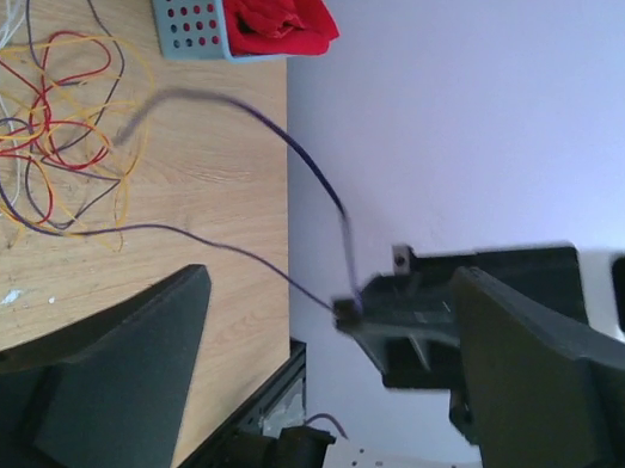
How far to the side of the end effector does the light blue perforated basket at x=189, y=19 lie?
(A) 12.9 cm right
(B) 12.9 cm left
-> B
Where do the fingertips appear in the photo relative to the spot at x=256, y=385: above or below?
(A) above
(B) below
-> A
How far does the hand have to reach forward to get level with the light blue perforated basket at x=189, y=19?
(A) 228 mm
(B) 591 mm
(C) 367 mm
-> C
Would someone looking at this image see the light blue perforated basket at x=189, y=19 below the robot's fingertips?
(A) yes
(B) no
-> B
